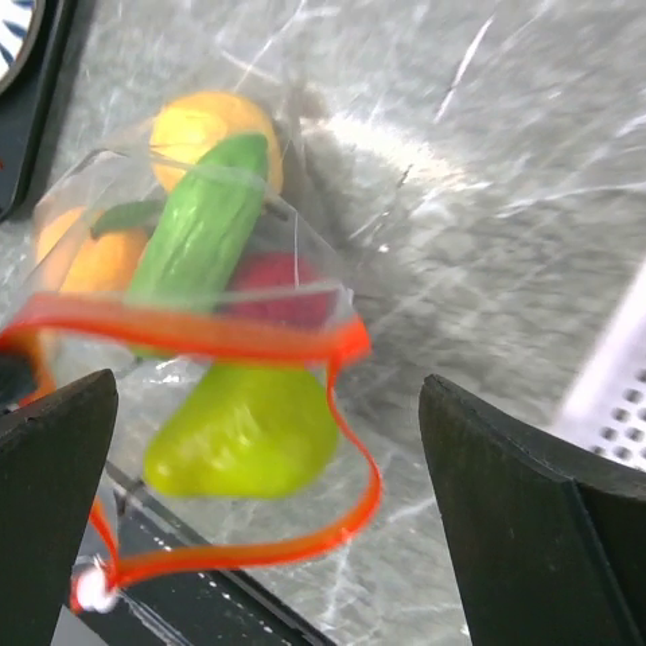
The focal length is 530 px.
Which of the green pear or the white basket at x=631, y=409 is nearest the gripper's fingertips?
the green pear
The green cucumber at x=210, y=214 closer than 10 centimetres to the fingertips?
no
By how much should the gripper move forward to bring its tips level with the red fruit at x=269, y=269?
12.0 centimetres
How far in front of the end effector tip, along its axis, is the yellow fruit at x=195, y=121?
18.6 centimetres
Left or right of the gripper: the yellow fruit at x=195, y=121?
left
